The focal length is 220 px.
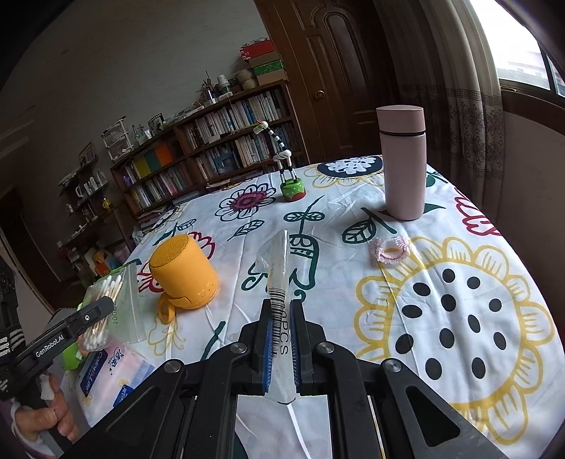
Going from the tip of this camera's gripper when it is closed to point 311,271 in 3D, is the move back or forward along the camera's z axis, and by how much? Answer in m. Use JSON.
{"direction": "forward", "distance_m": 0.131}

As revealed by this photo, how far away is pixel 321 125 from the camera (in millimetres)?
1401

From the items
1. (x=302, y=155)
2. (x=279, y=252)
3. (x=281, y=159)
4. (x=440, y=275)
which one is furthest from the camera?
(x=302, y=155)

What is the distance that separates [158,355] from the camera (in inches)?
8.56

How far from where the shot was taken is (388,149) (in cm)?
23.3

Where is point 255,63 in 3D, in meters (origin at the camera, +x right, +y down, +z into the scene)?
(-0.184, -1.188, 1.010)

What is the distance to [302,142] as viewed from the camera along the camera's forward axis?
1.304 m

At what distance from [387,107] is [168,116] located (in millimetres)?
1748

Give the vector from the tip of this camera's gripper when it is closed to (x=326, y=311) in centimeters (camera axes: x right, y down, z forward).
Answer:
(4.2, 2.7, 8.3)

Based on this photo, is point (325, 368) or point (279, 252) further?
point (279, 252)

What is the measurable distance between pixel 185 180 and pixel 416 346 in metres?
1.771

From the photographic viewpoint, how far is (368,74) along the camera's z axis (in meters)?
1.126

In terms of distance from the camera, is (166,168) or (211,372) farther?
(166,168)

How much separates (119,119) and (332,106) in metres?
1.733

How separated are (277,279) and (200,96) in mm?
1717

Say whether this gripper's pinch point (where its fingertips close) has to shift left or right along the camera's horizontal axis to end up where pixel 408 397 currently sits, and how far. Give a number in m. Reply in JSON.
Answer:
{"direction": "right", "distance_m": 0.037}

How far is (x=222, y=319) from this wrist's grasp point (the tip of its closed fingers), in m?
0.142

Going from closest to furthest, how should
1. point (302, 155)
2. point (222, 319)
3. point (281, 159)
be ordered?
point (222, 319) < point (281, 159) < point (302, 155)

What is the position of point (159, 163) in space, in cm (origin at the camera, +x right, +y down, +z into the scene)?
(-101.6, -69.5, 145.8)

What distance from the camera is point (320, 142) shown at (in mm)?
1476

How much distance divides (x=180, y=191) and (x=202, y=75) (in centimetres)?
95.6

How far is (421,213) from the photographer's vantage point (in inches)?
10.68

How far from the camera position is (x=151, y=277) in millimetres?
356

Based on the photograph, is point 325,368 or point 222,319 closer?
point 325,368

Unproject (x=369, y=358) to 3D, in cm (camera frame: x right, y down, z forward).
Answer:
(7.4, 9.5, 16.1)

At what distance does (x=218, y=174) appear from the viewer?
4.933ft

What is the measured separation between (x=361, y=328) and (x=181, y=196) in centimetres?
174.6
